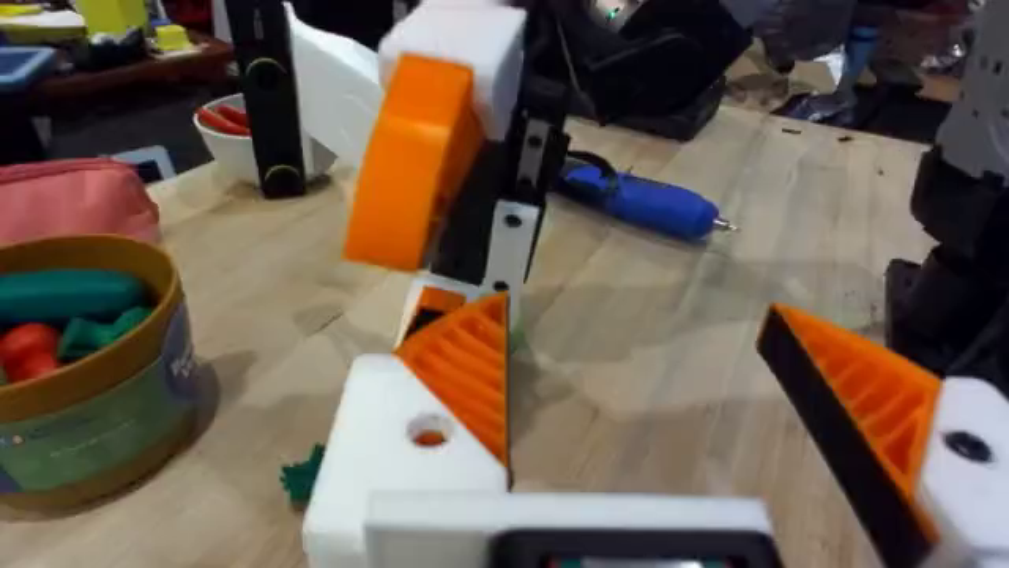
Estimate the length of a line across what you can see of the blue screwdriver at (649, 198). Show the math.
True size ≈ 4.5 cm
Edges: (639, 226), (655, 182)
Apparent size = √((655 - 639)² + (226 - 182)²) = 47 px
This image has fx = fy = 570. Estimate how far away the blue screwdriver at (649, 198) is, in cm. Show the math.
Depth = focal length × true size / apparent size = 570 × 4.5 / 47 = 54.6 cm
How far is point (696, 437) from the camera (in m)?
0.364
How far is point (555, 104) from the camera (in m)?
0.226
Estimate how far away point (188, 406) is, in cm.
33.2
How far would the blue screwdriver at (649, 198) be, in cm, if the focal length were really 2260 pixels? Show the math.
Depth = focal length × true size / apparent size = 2260 × 4.5 / 47 = 216.4 cm
